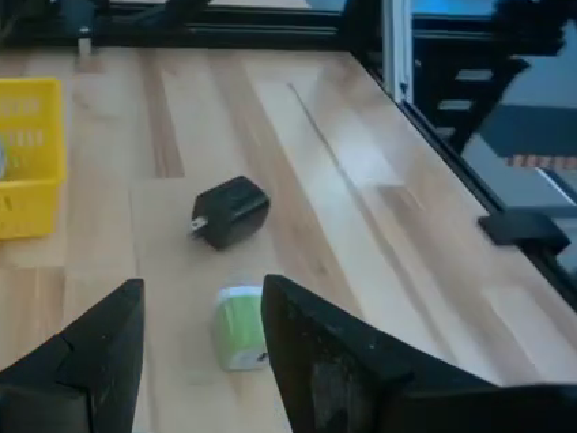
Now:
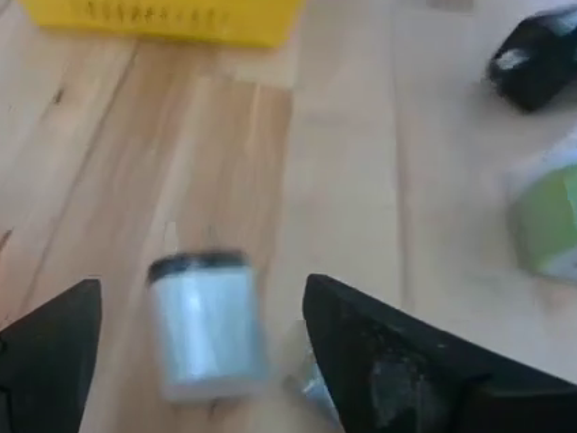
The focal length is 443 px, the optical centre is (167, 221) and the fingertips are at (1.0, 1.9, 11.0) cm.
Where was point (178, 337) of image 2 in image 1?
out of view
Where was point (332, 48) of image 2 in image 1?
[90, 224]
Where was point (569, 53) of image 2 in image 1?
[225, 217]
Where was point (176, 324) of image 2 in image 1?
out of view
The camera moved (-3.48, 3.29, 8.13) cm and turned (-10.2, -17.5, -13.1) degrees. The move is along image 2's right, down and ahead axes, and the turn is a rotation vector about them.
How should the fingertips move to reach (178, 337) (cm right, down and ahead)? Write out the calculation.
Match in image 1: out of view, so can't triangulate
Estimated depth: about 11.0 cm
Right of the camera = (x - centre x) * depth / focal length = (178 - 167) * 11.0 / 443 = 0.3 cm
Down from the camera = (y - centre y) * depth / focal length = (337 - 221) * 11.0 / 443 = 2.9 cm
From the fingertips = (right, down, depth) - fingertips = (0.3, 2.9, 11.0) - (1.0, 1.9, 11.0) = (-0.7, 1.0, 0.0) cm
Is that point where the fingertips would close? yes
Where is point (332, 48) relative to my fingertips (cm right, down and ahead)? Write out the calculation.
Match in image 1: (90, 224)
Lens distortion: small
Without the rotation = (90, 224) rotated by (10.2, 17.5, 13.1) degrees = (236, 142)
Disparity in x = 236 - 332 = -96 px
Pixels from centre = 236 - 167 = 69 px
Depth = (focal length * move right - pixels from centre * move ahead) / disparity = (443 * (-3.48) - 69 * 8.13) / (-96) = (-1541.64 - 560.97) / (-96) = -2102.61 / (-96) = 21.9 cm
Right of the camera = (x - centre x) * depth / focal length = (332 - 167) * 21.9 / 443 = 8.2 cm
Down from the camera = (y - centre y) * depth / focal length = (48 - 221) * 21.9 / 443 = -8.6 cm
From the fingertips = (right, down, depth) - fingertips = (8.2, -8.6, 21.9) - (1.0, 1.9, 11.0) = (7.2, -10.5, 10.9) cm
Is that point where the fingertips would close? no
